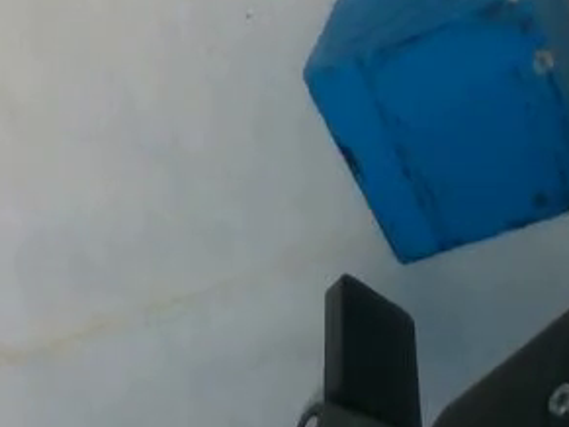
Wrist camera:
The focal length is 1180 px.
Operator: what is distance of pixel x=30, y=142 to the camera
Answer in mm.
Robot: 329 mm.
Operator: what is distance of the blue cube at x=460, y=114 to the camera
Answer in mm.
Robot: 240 mm.
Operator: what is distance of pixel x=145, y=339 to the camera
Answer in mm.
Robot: 357 mm.
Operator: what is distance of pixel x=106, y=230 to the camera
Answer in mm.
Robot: 339 mm.
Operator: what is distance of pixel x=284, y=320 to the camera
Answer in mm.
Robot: 342 mm.
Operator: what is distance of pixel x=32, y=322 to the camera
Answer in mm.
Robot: 363 mm.
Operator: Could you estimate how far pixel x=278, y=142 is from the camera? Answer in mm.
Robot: 311 mm.
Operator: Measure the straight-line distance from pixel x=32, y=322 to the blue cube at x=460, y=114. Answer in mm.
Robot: 174 mm.
